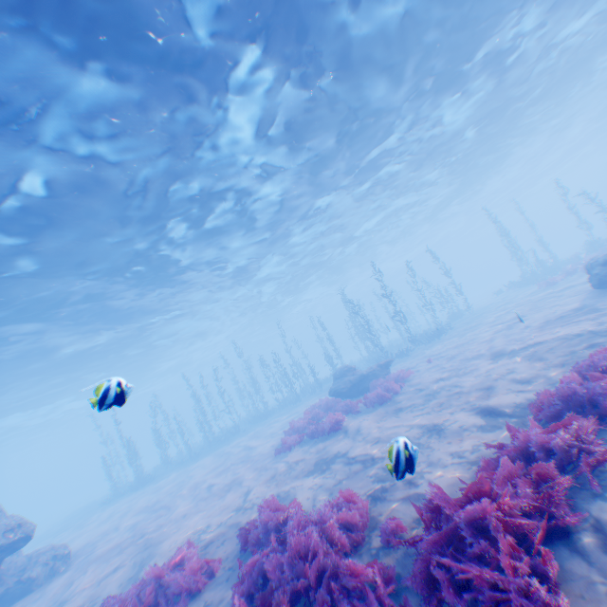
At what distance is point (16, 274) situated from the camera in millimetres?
14297

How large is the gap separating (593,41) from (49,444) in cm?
10206

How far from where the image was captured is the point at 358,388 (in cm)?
1722

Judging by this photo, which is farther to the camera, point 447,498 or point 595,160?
point 595,160

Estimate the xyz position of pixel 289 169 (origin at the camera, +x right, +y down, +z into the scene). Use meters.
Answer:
(-0.76, -7.39, 16.72)

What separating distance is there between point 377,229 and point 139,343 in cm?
2912

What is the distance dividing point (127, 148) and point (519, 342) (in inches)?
640

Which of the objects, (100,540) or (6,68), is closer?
(6,68)

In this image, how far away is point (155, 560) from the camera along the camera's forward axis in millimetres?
8539

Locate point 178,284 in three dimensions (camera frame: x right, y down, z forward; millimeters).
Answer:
(-9644, -1503, 23469)

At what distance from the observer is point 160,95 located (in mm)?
9875

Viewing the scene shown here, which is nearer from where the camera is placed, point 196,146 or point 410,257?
point 196,146

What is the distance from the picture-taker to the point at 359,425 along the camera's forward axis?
11.4 meters

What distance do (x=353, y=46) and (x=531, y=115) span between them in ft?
75.4

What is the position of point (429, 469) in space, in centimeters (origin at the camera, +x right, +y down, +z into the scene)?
(251, 331, 606)

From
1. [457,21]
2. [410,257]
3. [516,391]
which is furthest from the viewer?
[410,257]

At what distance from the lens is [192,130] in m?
11.6

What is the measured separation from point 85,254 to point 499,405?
18.3 meters

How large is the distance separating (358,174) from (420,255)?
53.5m

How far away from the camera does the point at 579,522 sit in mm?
3229

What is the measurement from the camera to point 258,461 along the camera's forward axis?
45.3 feet

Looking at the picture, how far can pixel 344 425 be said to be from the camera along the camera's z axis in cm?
1246

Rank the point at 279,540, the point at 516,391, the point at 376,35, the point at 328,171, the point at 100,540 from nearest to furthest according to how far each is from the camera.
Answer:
1. the point at 279,540
2. the point at 516,391
3. the point at 376,35
4. the point at 100,540
5. the point at 328,171
